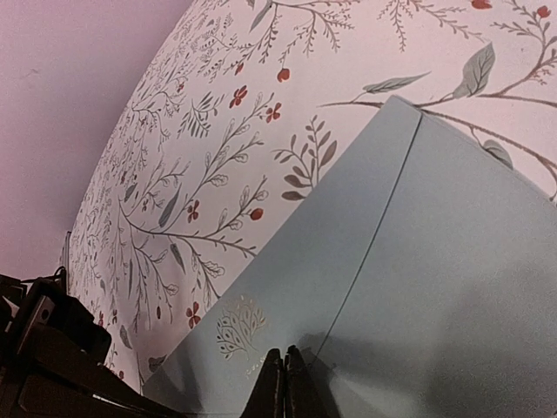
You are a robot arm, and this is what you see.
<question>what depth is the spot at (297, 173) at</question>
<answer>around 12.6 centimeters</answer>
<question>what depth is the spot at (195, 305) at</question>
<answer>around 14.7 centimeters</answer>
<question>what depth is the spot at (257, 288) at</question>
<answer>around 12.0 centimeters</answer>
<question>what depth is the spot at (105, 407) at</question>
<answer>around 9.6 centimeters</answer>
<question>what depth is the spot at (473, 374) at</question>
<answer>around 5.8 centimeters</answer>
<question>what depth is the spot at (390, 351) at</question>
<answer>around 7.6 centimeters</answer>
